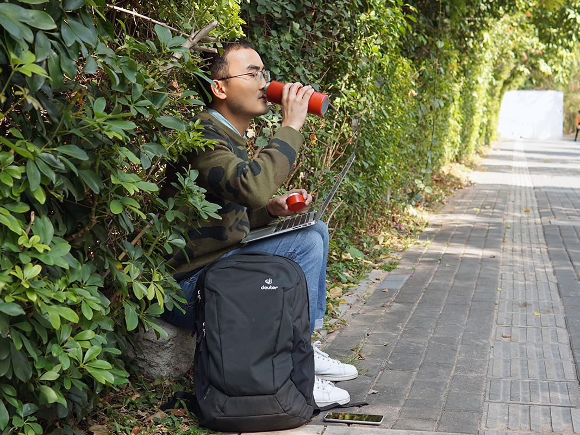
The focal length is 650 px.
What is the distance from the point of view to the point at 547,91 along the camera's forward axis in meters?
46.8

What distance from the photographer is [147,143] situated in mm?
2486

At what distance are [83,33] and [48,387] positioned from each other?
1113 millimetres

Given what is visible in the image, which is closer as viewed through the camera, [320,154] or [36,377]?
[36,377]

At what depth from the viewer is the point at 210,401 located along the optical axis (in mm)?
2763

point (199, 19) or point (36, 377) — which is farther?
point (199, 19)

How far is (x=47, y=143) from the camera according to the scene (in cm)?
195

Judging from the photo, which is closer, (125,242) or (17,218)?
(17,218)

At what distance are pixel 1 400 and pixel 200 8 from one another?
6.07ft

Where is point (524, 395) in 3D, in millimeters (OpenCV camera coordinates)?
(1196, 906, 3366)

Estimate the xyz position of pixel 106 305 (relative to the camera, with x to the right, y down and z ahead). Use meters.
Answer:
(-0.64, 0.31, 2.27)

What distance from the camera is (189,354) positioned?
3.31 metres

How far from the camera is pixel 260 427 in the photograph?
2795mm

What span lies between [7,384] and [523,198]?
36.4 ft

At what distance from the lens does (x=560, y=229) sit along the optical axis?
28.4ft

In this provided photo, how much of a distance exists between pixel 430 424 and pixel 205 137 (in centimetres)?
166

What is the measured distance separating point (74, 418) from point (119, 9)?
1657mm

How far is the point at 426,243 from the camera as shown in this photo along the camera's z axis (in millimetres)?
7469

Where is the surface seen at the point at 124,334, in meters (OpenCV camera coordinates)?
(-0.73, 0.52, 2.87)

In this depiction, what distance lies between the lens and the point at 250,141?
15.3 feet

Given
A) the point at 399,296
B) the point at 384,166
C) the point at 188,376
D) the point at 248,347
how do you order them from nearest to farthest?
the point at 248,347
the point at 188,376
the point at 399,296
the point at 384,166

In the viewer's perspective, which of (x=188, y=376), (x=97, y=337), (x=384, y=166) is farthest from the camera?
(x=384, y=166)

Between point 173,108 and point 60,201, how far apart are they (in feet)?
3.50
